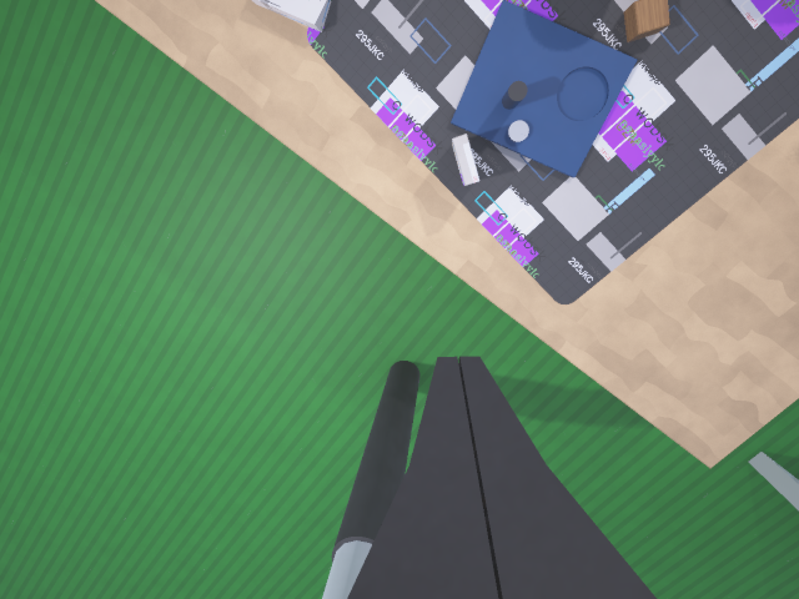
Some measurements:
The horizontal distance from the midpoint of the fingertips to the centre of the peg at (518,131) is 4.8 inches.
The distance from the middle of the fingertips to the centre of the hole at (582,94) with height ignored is 7.4 inches.
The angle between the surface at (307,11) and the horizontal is 24 degrees.
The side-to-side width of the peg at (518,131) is 0.8 inches.
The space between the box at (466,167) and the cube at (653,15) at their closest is 7.2 inches.
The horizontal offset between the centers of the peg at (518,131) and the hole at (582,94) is 2.8 inches.
